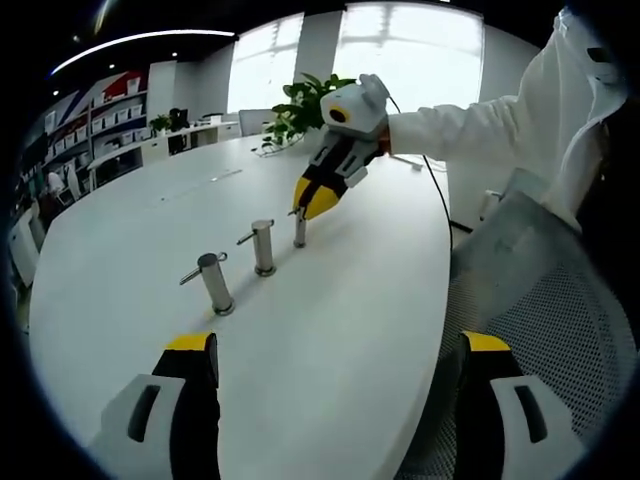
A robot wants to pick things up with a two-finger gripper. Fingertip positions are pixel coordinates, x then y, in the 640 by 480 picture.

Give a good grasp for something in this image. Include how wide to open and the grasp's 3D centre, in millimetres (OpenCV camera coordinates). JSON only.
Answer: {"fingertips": [[170, 300], [246, 280]], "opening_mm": 81, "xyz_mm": [-117, 43, 167]}

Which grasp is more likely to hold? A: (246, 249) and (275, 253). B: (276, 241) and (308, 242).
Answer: A

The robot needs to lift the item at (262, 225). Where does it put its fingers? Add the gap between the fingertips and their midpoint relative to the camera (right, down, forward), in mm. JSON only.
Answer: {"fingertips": [[249, 245], [276, 249]], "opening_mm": 33, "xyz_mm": [-81, 3, 229]}

